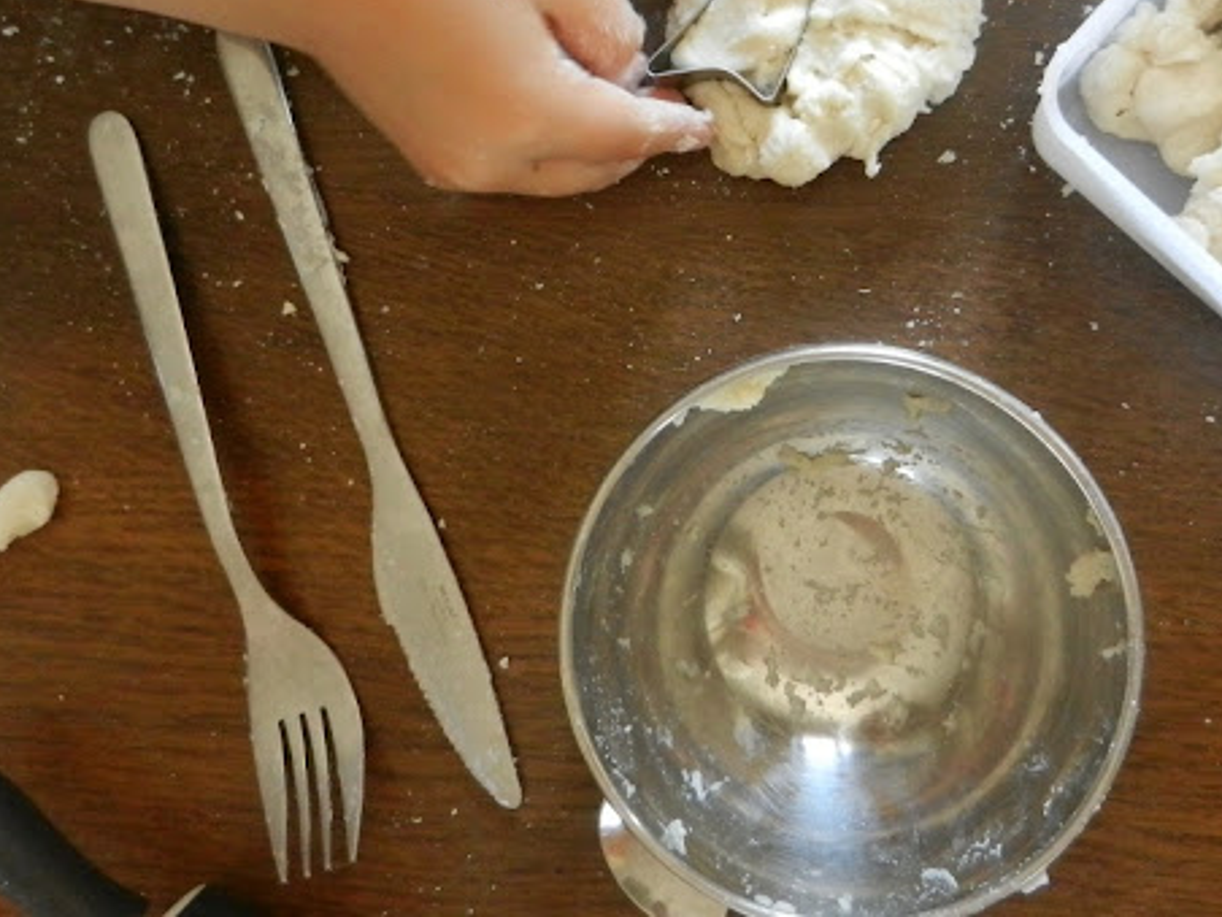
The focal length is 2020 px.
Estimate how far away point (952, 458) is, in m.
0.497
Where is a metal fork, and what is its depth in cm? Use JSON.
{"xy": [274, 642], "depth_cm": 49.7}
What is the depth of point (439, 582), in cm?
49.6
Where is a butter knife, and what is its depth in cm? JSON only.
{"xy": [393, 488], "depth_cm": 50.0}
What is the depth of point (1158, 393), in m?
0.500
